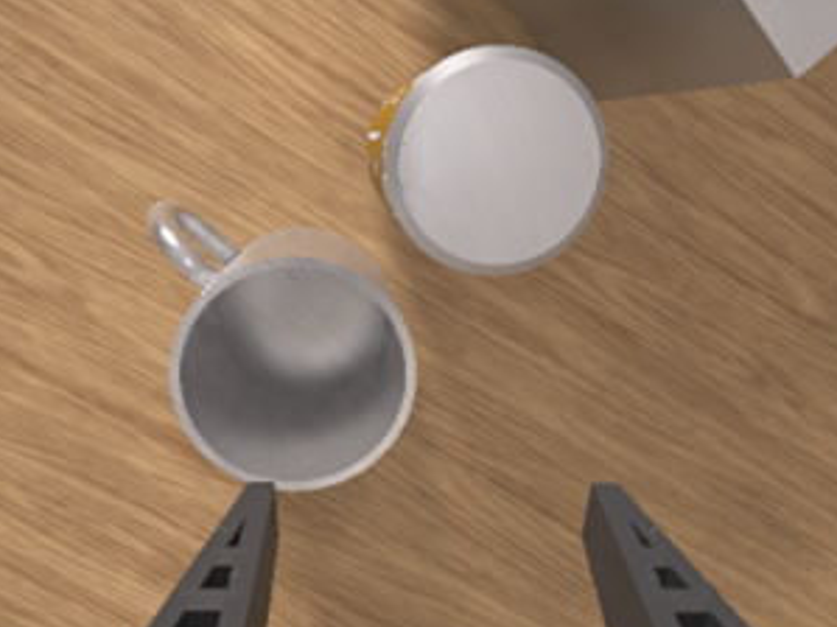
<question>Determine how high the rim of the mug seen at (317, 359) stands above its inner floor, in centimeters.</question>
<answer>8.2</answer>
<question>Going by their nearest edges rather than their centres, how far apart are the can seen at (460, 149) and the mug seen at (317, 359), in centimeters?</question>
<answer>2.1</answer>
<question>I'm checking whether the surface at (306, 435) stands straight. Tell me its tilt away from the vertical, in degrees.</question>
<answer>1</answer>
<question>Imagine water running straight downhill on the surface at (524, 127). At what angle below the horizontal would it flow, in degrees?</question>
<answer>0</answer>
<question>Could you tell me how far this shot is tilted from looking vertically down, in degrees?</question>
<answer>16</answer>
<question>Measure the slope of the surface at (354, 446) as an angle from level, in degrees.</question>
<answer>89</answer>
